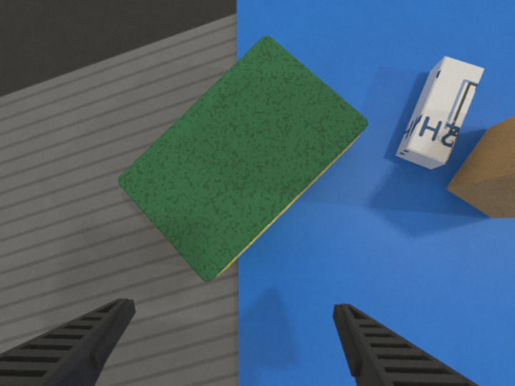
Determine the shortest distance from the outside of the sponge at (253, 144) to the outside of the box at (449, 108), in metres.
0.026 m

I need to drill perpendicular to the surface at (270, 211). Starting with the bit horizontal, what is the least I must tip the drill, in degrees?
90°

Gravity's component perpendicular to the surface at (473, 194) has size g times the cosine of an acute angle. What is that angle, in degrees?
90°

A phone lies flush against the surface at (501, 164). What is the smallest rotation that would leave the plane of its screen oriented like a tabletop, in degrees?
90°

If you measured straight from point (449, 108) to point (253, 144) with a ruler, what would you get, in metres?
0.106 m

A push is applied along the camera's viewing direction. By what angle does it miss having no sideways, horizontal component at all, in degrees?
9°

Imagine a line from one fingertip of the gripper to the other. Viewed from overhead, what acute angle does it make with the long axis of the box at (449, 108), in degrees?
67°

